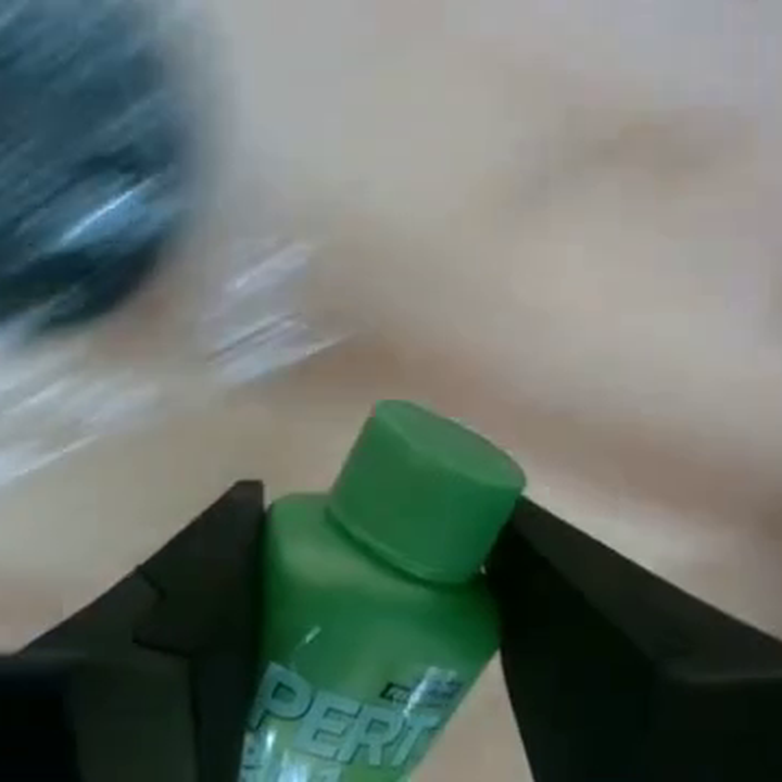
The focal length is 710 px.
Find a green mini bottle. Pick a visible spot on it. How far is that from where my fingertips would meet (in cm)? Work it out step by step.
Where the fingertips would meet: at (374, 516), depth ≈ 10.9 cm
Green mini bottle: at (381, 617), depth ≈ 8.0 cm
Forward = object depth - fingertip depth = 8.0 - 10.9 = -2.9 cm
Right of the fingertips ≈ -0.2 cm
Down from the fingertips ≈ 0.6 cm
Distance = √(forward² + right² + down²) = √((-2.9)² + (-0.2)² + 0.6²) = 3.0 cm
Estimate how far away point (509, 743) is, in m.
0.18
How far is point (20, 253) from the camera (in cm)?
12.3
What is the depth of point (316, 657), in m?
0.08
